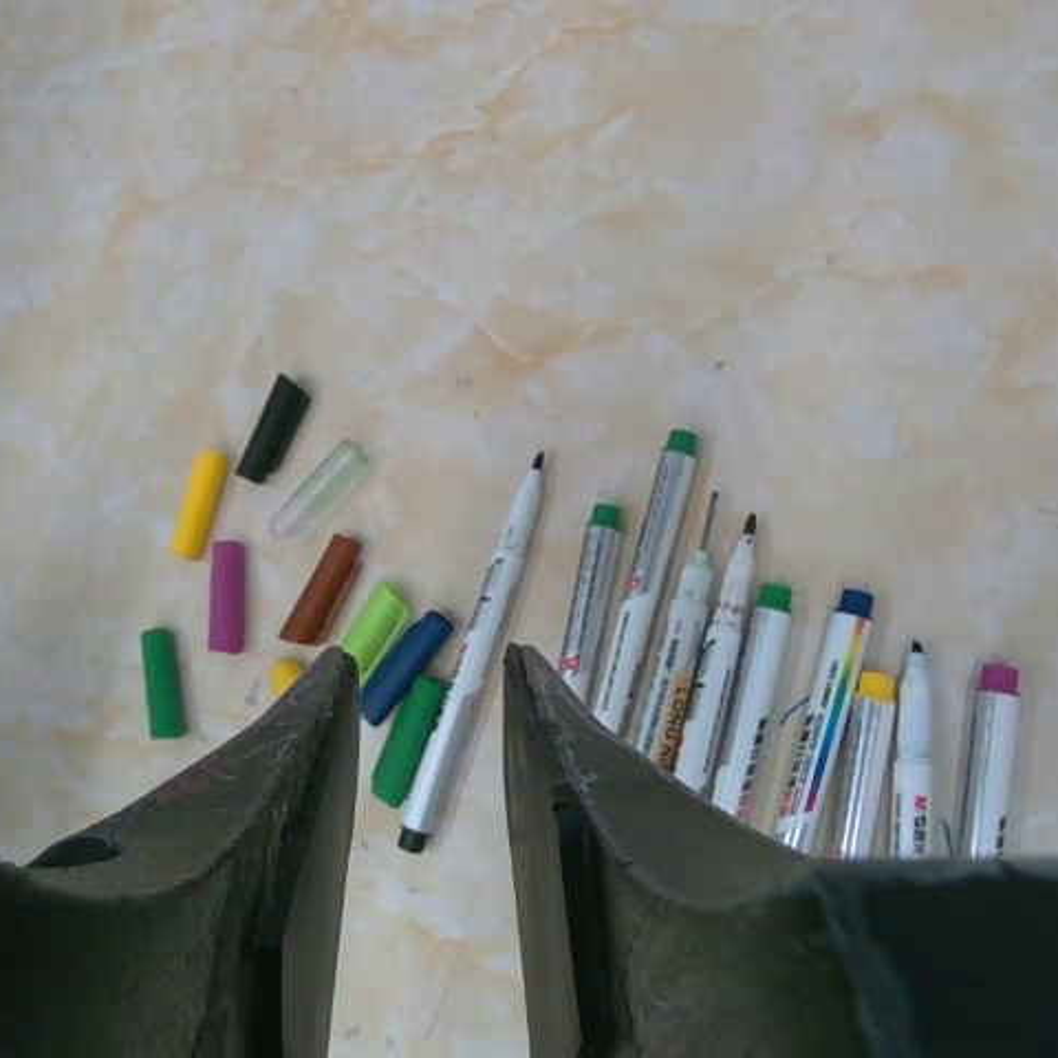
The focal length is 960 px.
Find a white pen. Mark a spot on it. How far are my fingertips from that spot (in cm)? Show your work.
Where the fingertips would meet: pixel (431, 667), depth ≈ 14.9 cm
White pen: pixel (433, 781), depth ≈ 30.3 cm
Forward = object depth - fingertip depth = 30.3 - 14.9 = 15.4 cm
Right of the fingertips ≈ -0.3 cm
Down from the fingertips ≈ 5.8 cm
Total distance = √(forward² + right² + down²) = √(15.4² + (-0.3)² + 5.8²) = 16.5 cm
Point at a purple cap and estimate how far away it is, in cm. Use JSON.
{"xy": [997, 682], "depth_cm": 25.0}
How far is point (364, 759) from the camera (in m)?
0.32
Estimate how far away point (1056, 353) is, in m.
0.27
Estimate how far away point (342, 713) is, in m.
0.12
